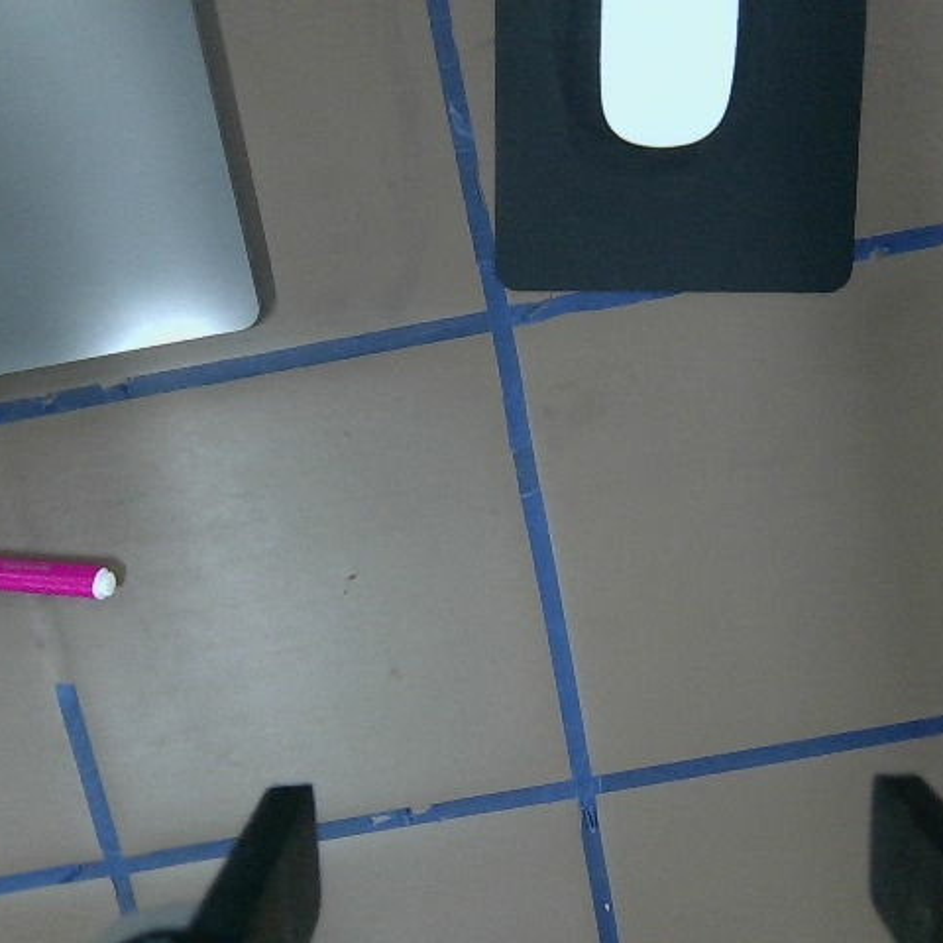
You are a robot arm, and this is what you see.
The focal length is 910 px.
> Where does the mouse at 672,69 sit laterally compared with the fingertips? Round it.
5cm to the right
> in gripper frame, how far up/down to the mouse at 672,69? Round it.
20cm up
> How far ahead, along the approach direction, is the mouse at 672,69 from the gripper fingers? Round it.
roughly 26cm
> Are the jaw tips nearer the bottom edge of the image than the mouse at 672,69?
yes
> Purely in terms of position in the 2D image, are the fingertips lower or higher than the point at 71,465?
lower
